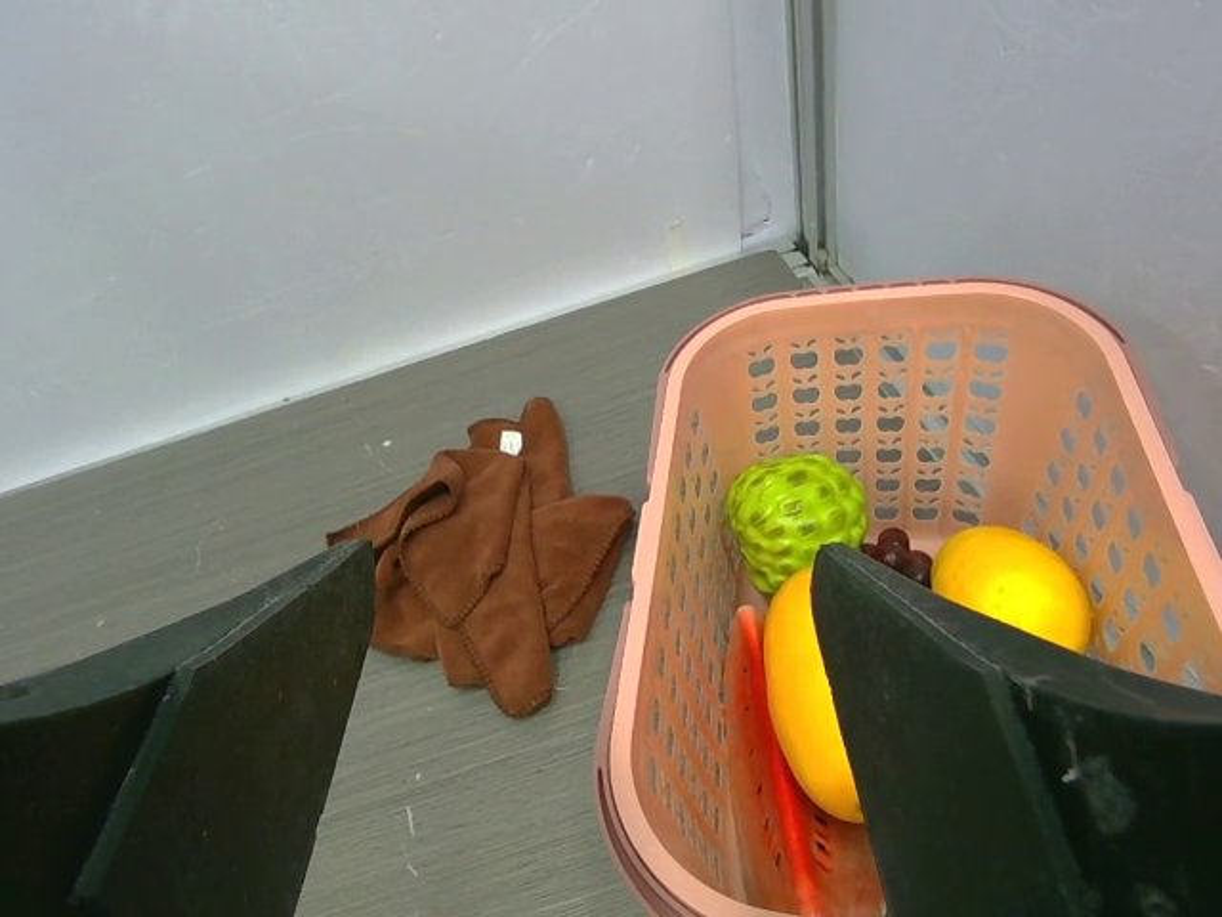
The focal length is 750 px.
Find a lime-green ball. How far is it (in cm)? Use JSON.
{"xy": [795, 505], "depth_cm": 37.3}
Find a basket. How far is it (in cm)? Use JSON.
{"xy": [978, 400], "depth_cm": 37.8}
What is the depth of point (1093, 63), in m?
0.35
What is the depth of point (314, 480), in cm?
64.2
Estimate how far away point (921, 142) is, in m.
0.52
